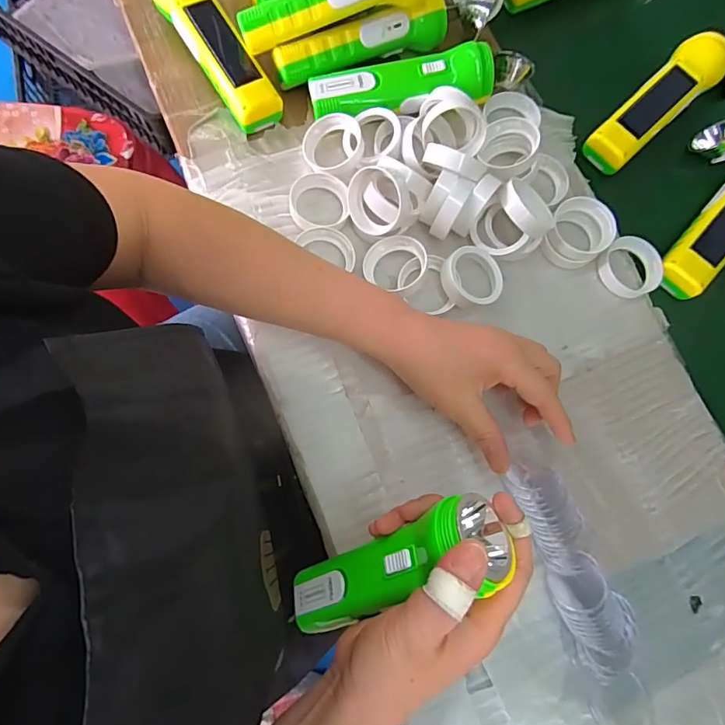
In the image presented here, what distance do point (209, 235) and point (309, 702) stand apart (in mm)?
292

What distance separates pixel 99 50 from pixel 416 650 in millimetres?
1327

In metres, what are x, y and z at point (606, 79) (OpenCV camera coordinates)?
(0.280, -0.326, 0.554)

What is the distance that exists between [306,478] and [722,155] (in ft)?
1.526

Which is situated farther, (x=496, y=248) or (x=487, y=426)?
(x=496, y=248)

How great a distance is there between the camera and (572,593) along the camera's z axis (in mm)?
354

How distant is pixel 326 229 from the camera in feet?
1.310

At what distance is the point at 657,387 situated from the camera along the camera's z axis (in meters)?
0.393

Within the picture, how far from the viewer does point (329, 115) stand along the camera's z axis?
41.0 centimetres

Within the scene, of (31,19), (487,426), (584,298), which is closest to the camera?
(487,426)

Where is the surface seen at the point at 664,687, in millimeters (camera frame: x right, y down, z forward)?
(216, 233, 346)

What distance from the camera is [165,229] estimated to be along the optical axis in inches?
11.96

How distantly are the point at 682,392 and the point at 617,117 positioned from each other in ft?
0.799

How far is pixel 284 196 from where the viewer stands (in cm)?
41.2

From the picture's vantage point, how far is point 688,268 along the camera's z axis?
40.0 cm

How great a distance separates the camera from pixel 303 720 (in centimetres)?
27.7

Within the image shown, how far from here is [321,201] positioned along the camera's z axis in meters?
0.421

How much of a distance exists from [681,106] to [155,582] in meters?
0.539

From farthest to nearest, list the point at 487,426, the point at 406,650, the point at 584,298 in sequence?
the point at 584,298 > the point at 487,426 > the point at 406,650

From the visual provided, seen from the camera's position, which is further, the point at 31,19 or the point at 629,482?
the point at 31,19

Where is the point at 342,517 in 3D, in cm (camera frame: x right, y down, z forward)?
(-1.6, 11.8, 36.3)

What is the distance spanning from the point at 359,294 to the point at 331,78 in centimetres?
21.3
